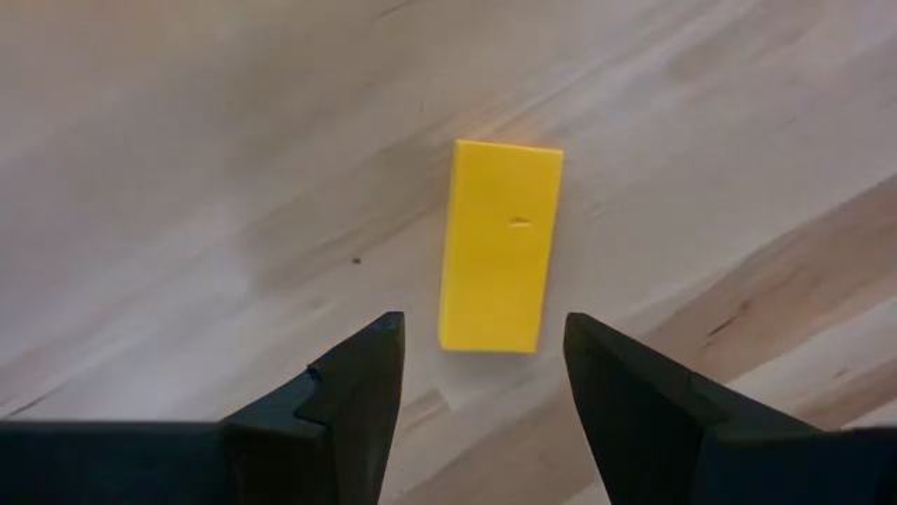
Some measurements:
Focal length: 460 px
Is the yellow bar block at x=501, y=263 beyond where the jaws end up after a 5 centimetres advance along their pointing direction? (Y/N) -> N
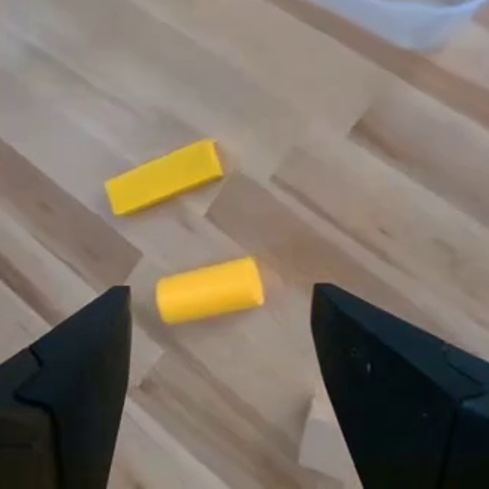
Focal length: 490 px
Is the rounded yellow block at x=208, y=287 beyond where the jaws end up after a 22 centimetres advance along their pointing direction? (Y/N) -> N
